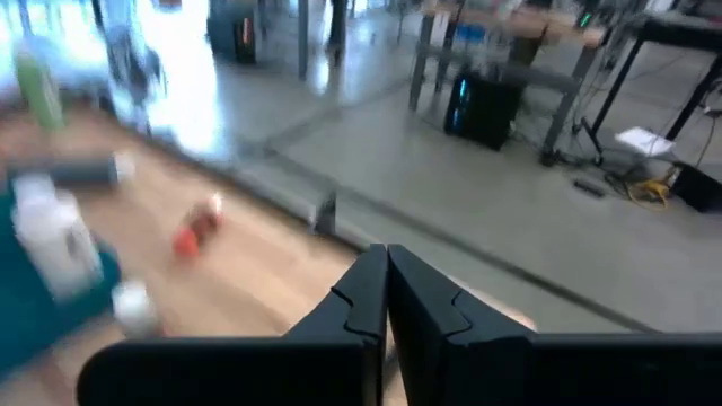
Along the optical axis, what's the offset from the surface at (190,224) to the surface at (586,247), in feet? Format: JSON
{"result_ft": 4.7}
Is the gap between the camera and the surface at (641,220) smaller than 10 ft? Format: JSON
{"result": true}
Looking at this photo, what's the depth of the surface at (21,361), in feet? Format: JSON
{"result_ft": 1.1}
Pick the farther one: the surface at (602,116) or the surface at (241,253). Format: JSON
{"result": "surface at (602,116)"}
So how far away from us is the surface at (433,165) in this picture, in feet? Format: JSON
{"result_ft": 8.3}
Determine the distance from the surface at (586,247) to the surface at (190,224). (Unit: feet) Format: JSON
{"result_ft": 6.8}
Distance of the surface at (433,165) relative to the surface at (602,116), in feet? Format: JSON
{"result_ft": 4.8}
